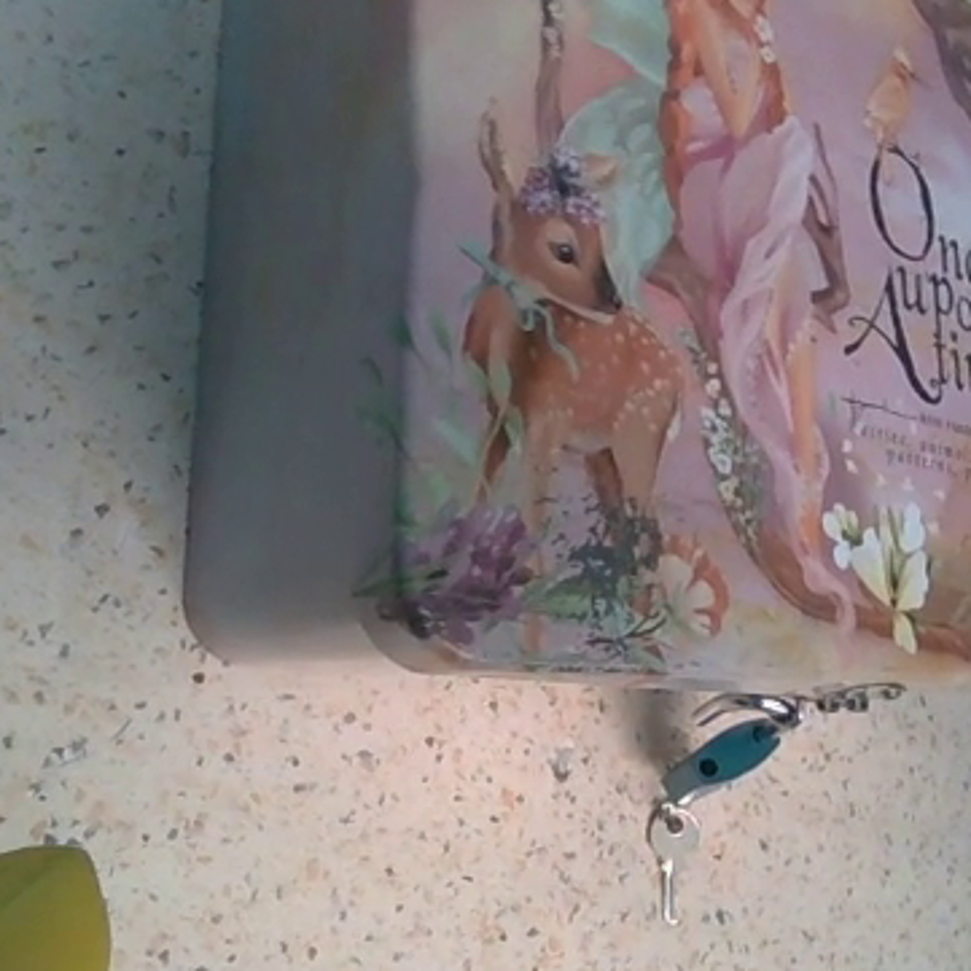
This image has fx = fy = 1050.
Query: As a diptych made by cutting this image in two, which panel shows the padlock seen at [722, 751], right or left?
Result: right
Query: Which border of the frame, left or right, lies furthest from the tin seen at [743, 281]?
Result: left
Query: From the camera's view, to which side is the gripper displaced from the padlock seen at [722, 751], right or left?
Result: left
